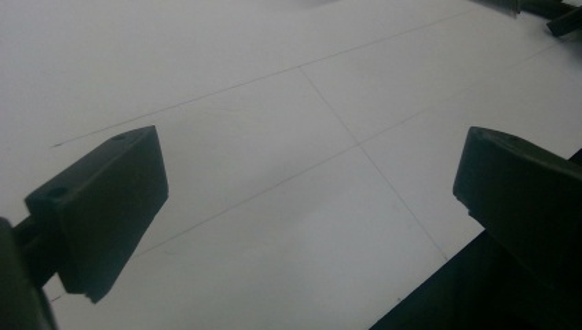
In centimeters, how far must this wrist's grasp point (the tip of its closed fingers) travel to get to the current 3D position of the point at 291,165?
11.5

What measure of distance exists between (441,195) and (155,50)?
264 millimetres

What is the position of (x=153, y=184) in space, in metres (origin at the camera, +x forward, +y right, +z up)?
(0.082, -0.038, -0.005)

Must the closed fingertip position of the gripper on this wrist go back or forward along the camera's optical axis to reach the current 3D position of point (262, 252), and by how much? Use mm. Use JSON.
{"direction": "forward", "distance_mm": 80}

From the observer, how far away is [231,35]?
27.6 centimetres

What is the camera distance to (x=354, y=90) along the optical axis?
27.3 centimetres

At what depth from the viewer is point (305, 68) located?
27.4cm

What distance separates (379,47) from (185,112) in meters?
0.209

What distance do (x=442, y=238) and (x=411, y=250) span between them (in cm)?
3.0

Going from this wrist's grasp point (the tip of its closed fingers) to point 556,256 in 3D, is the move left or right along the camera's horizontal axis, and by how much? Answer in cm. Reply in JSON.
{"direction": "right", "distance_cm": 5.1}

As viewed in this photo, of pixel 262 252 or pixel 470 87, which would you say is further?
pixel 470 87

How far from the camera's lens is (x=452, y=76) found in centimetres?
31.1

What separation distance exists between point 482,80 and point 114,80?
35.4cm

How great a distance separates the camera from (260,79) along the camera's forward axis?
0.844 ft

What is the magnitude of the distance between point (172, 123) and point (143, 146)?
0.152 meters

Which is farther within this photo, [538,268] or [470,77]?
[470,77]

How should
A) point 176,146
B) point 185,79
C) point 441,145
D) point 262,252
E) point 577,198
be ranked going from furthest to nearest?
point 441,145, point 185,79, point 176,146, point 262,252, point 577,198

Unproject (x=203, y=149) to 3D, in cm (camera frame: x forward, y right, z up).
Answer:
(21.5, -6.3, 1.2)

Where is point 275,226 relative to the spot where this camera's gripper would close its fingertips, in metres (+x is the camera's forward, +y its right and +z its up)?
(0.090, -0.015, -0.045)

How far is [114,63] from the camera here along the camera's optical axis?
0.234 meters

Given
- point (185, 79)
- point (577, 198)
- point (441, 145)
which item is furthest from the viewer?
point (441, 145)

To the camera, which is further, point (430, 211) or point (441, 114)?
point (441, 114)

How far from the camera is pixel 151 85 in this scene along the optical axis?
0.759 ft

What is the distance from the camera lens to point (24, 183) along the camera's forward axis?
17.9 cm

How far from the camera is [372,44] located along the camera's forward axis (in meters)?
0.310

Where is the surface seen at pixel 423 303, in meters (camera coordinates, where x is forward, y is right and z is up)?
(0.193, 0.086, -0.090)
